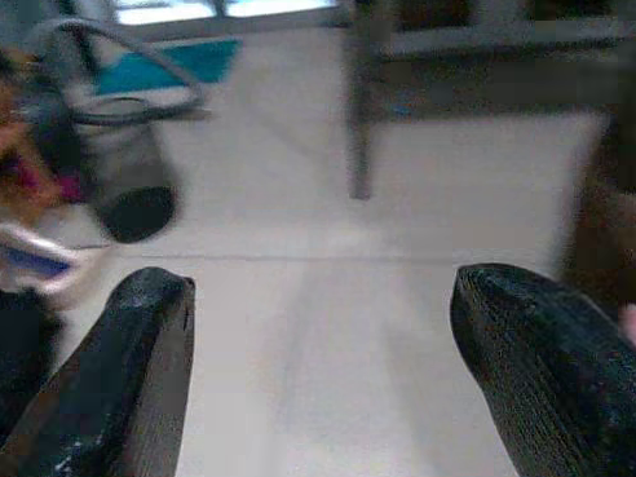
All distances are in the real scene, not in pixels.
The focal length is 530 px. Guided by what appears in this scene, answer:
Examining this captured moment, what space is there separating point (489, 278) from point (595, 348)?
2.6 cm

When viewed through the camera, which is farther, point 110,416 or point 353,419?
point 353,419

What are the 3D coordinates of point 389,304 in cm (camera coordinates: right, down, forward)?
(13.0, 12.1, 97.2)

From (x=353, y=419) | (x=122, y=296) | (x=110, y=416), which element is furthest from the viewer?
(x=353, y=419)

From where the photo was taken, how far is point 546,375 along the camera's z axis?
69 millimetres

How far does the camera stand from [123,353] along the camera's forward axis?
6.5cm

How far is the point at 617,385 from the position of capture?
62mm

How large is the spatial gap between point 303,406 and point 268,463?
105mm

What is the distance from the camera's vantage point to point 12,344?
2.798ft

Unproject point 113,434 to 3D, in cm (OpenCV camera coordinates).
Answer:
(-2.2, 2.1, 5.6)

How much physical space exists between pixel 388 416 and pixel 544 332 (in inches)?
31.50

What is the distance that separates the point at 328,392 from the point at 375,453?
0.123 m

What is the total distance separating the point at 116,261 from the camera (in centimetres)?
113.4

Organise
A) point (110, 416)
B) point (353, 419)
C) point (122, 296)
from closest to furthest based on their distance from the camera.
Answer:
point (110, 416) → point (122, 296) → point (353, 419)

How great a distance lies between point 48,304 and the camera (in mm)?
952

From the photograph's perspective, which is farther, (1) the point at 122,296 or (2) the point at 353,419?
(2) the point at 353,419

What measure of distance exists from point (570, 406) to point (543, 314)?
1.3 cm

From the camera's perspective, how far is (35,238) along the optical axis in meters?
0.990

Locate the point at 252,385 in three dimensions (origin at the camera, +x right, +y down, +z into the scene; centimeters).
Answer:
(-11.1, 24.9, 88.2)

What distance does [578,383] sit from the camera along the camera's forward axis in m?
0.064

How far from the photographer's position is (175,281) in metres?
0.091
